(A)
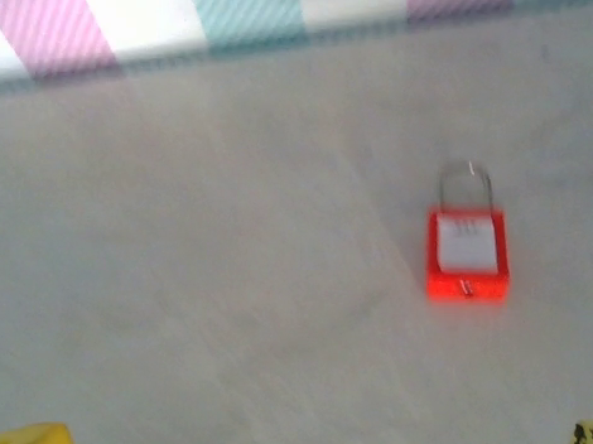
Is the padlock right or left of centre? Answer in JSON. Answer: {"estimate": "right"}
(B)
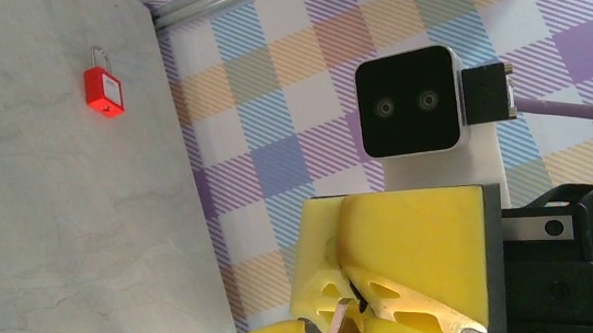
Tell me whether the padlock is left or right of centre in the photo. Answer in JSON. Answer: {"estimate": "left"}
